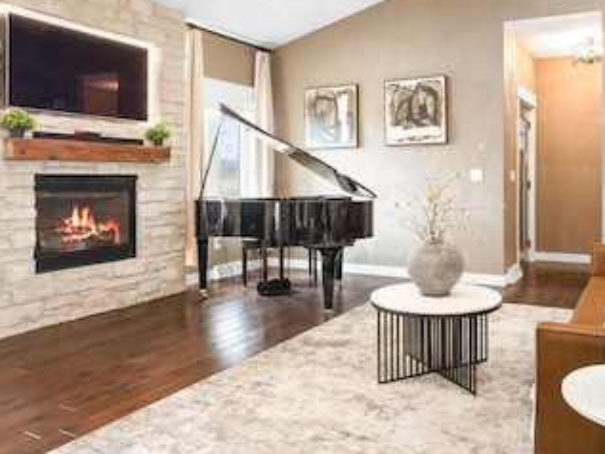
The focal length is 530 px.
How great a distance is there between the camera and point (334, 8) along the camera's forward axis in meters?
5.98

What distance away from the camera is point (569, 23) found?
16.9 feet

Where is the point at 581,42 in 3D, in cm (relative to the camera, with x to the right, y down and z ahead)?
(329, -217, 560)

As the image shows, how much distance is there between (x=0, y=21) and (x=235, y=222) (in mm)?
2309

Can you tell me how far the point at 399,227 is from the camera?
6.08 meters

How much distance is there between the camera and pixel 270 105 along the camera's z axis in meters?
6.77

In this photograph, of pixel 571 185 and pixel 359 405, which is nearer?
pixel 359 405

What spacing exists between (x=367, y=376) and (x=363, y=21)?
449 centimetres

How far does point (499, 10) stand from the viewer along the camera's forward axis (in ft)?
17.1

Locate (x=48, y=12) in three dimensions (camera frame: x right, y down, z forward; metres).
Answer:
(-1.97, -1.73, 4.49)

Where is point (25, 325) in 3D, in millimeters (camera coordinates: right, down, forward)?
(-2024, 711, 4513)

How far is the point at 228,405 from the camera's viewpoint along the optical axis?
290cm

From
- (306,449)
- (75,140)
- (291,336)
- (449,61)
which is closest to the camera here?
(306,449)

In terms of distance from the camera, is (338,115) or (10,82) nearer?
(10,82)

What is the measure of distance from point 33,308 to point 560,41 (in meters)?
6.06

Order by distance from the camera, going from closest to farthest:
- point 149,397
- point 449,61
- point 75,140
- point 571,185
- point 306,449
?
point 306,449
point 149,397
point 75,140
point 449,61
point 571,185

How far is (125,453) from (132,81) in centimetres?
363

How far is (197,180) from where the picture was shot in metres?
5.88

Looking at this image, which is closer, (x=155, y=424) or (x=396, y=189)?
(x=155, y=424)

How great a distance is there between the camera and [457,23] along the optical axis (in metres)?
5.50

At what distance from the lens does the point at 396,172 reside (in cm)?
608

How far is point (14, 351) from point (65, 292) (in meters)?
0.79

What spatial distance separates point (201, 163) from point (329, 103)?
1.70 meters
